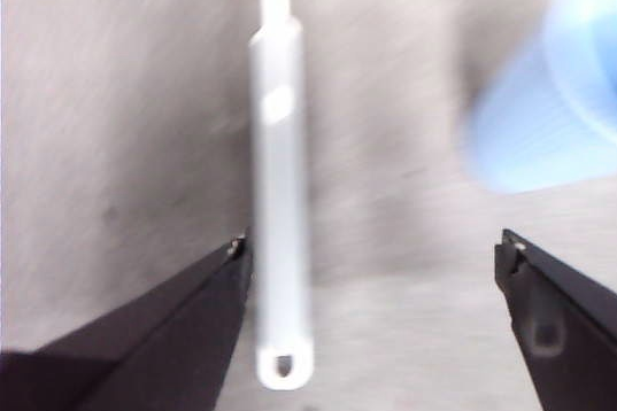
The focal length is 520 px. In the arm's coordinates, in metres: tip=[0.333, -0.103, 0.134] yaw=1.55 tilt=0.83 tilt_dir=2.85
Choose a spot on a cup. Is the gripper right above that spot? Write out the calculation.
Cup: pixel (609, 87)
Going straight down, the gripper lands at: (304, 308)
Error right in the image ≈ 0.140 m
Error up in the image ≈ 0.105 m
Image right, in the arm's axes = (cos(yaw), sin(yaw)) = (cos(1.55), sin(1.55)) = (0.021, 1.000)
Image up, in the arm's axes = (-sin(yaw), cos(yaw)) = (-1.000, 0.021)
Move = error right * image right + error up * image up = 0.140 * (0.021, 1.000) + 0.105 * (-1.000, 0.021) = (-0.102, 0.142) m
Target = tip + move = (0.333, -0.103) + (-0.102, 0.142) = (0.231, 0.039) m
Distance to move = sqrt((-0.102)^2 + 0.142^2) = 0.175 m
Lined up (within 0.02 m)? 0.175 >= 0.02, so no
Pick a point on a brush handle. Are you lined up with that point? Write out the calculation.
Brush handle: pixel (278, 214)
Going straight down, the gripper lands at: (304, 308)
Error right in the image ≈ -0.016 m
Error up in the image ≈ 0.038 m
Image right, in the arm's axes = (cos(yaw), sin(yaw)) = (cos(1.55), sin(1.55)) = (0.021, 1.000)
Image up, in the arm's axes = (-sin(yaw), cos(yaw)) = (-1.000, 0.021)
Move = error right * image right + error up * image up = -0.016 * (0.021, 1.000) + 0.038 * (-1.000, 0.021) = (-0.038, -0.015) m
Target = tip + move = (0.333, -0.103) + (-0.038, -0.015) = (0.295, -0.118) m
Distance to move = sqrt((-0.038)^2 + (-0.015)^2) = 0.041 m
Lined up (within 0.02 m)? 0.041 >= 0.02, so no
